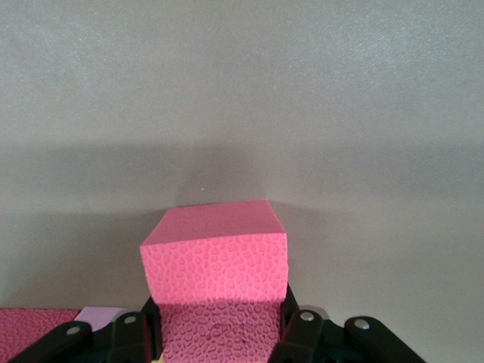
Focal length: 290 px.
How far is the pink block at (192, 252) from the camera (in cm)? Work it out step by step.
Real span ≈ 6.0 cm
Opposite edges: (141, 254), (286, 250)
Apparent span = √((286 - 141)² + (254 - 250)²) = 145 px
Depth = focal length · real span / apparent span = 290 · 6.0 / 145 = 12.0 cm
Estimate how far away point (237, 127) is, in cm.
16.8
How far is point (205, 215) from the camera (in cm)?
15.6
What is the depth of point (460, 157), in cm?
17.0
